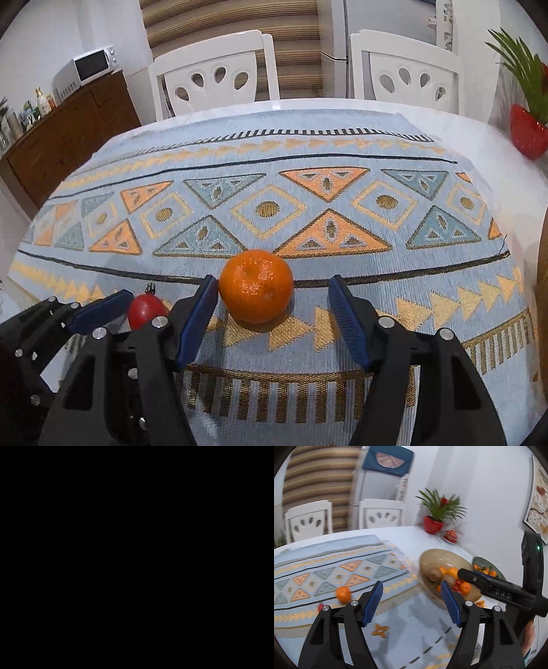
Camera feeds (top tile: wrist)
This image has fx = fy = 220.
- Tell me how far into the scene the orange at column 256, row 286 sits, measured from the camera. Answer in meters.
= 0.107
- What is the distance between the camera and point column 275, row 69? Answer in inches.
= 18.1
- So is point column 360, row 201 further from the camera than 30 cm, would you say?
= No
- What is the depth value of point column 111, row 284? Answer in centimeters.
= 14.6
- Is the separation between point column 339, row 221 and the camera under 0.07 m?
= No
